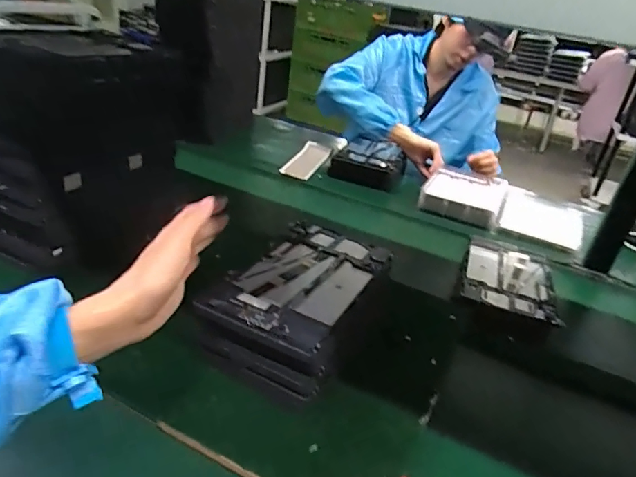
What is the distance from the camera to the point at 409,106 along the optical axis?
1.507 meters

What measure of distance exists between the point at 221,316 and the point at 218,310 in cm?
1.4

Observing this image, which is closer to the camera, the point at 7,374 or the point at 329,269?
the point at 7,374

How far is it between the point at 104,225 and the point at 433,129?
3.766 feet

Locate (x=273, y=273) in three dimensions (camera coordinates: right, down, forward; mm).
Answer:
(-55, 43, 578)

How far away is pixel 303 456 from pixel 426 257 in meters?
0.524

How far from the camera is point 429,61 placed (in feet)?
4.704

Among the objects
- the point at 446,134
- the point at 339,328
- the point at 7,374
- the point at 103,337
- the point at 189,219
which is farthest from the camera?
the point at 446,134

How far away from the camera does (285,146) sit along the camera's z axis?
1.364 meters

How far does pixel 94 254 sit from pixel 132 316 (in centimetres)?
36.4

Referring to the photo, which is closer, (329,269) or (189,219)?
(189,219)

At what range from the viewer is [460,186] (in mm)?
1108

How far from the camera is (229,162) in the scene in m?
1.177

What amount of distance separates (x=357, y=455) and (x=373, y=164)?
77.5 centimetres

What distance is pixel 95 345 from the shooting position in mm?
346

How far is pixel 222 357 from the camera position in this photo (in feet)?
1.694

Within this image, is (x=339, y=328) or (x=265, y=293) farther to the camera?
(x=265, y=293)

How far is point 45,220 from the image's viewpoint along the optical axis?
0.617m

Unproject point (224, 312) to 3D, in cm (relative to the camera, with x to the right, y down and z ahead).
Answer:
(-9.9, 7.8, 49.7)

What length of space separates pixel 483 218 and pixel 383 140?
1.316ft

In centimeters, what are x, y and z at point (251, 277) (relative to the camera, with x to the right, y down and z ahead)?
(-8.0, 4.7, 56.8)

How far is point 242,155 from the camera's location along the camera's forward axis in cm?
118.8

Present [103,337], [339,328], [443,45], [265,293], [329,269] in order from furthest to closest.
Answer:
[443,45], [329,269], [265,293], [339,328], [103,337]
